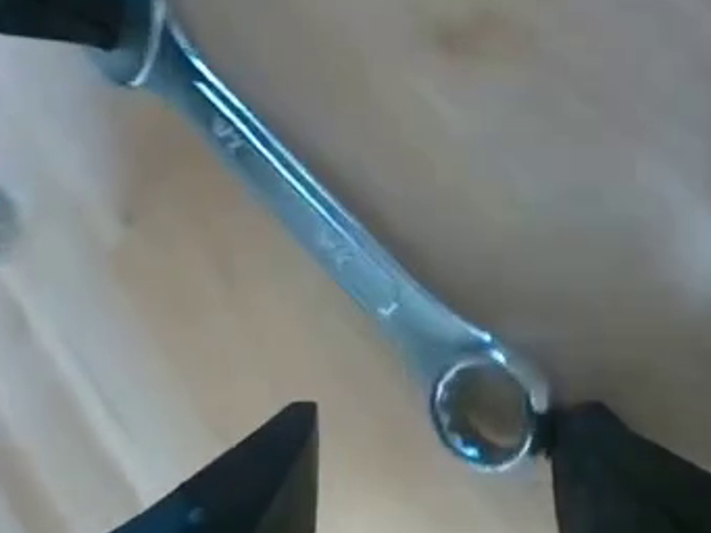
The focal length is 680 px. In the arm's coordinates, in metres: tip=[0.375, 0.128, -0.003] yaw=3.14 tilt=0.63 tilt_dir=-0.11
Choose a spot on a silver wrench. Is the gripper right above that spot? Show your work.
Silver wrench: pixel (455, 354)
Where the gripper would land: (480, 422)
Gap right in the picture ~ -0.004 m
Gap up in the picture ~ 0.011 m
Picture right, in the arm's axes = (cos(yaw), sin(yaw)) = (cos(3.14), sin(3.14)) = (-1.000, 0.002)
Picture up, in the arm's axes = (-sin(yaw), cos(yaw)) = (-0.002, -1.000)
Move = gap right * picture right + gap up * picture up = -0.004 * (-1.000, 0.002) + 0.011 * (-0.002, -1.000) = (0.004, -0.011) m
Target = tip + move = (0.375, 0.128) + (0.004, -0.011) = (0.379, 0.117) m
Distance to move = sqrt(0.004**2 + (-0.011)**2) = 0.012 m
Lined up (within 0.02 m)? 0.012 < 0.02, so yes
